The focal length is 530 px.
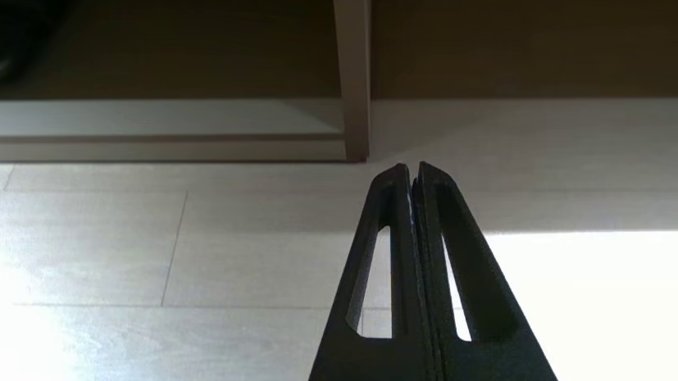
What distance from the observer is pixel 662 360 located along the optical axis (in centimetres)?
67.6

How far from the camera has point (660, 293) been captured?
2.372ft

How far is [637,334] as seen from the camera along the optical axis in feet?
2.284

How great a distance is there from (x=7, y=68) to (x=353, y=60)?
585 mm

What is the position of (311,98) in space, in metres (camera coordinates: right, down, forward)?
(-0.041, -0.148, 0.863)

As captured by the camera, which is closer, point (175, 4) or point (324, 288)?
point (324, 288)

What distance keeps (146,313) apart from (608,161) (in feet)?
2.453

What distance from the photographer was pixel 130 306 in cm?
77.7

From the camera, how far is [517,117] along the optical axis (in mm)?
902

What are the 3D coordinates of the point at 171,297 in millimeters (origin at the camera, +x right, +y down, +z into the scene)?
(-239, 153, 779)

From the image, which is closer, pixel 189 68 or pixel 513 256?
pixel 513 256

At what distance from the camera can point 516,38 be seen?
99.6 centimetres

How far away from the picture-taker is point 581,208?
2.632 feet

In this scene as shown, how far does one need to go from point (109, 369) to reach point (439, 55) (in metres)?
0.747

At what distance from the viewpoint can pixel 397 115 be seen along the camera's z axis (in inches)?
36.34

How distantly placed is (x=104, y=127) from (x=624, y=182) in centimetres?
82.5

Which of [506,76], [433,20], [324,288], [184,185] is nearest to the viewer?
[324,288]

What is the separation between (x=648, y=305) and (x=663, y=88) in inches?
16.37

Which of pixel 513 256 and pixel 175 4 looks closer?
pixel 513 256

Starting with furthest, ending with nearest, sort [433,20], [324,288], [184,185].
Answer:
1. [433,20]
2. [184,185]
3. [324,288]

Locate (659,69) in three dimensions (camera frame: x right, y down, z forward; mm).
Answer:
(578, -219, 933)

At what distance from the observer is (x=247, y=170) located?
88.6cm

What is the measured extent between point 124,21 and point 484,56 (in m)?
0.656
